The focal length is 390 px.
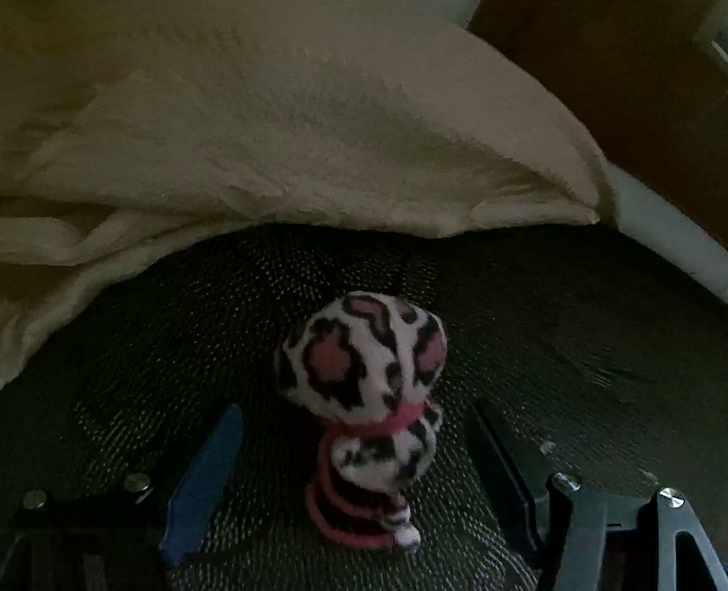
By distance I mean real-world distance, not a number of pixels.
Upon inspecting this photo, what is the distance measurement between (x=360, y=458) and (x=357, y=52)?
5.84 inches

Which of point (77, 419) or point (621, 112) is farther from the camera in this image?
point (621, 112)

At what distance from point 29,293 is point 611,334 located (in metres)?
0.301

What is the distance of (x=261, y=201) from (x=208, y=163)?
0.082 ft

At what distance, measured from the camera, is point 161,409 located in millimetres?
127

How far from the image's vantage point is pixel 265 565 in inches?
4.43

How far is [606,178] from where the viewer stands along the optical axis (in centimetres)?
21.4

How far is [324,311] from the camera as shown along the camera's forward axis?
0.124 metres

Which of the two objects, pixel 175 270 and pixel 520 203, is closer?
pixel 175 270

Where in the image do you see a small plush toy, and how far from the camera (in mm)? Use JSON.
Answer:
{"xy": [366, 400], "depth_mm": 110}

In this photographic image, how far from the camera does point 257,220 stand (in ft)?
0.470

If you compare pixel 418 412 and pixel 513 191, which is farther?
pixel 513 191

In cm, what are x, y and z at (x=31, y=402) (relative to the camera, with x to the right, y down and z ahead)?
(-13.6, 4.4, 10.9)

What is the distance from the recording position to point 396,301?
0.128 meters

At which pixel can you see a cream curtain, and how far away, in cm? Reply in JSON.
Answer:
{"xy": [222, 113], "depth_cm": 11.9}

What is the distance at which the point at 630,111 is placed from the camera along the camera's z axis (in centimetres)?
17.0

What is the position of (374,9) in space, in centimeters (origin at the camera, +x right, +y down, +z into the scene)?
(0.5, -12.0, 12.8)

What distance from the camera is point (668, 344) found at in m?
0.219

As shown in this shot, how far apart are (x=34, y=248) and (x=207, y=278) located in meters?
0.075
